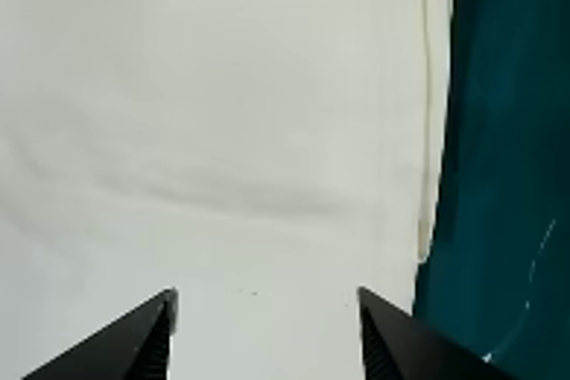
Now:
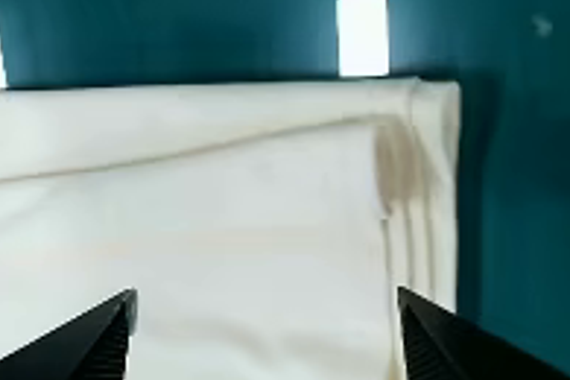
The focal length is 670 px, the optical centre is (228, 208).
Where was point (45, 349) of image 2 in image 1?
on the gripper
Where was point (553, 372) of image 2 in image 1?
on the gripper
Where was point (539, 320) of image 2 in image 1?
[533, 164]
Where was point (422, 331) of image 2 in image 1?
on the gripper
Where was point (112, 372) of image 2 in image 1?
on the gripper
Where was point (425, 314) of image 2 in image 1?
on the gripper
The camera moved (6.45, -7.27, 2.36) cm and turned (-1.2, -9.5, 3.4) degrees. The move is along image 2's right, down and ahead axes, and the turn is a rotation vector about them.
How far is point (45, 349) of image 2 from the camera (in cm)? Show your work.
Same point in image 1: it moves with the camera, so can't triangulate
Depth ≈ 12.8 cm
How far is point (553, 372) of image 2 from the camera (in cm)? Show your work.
Same point in image 1: it moves with the camera, so can't triangulate
Depth ≈ 12.2 cm
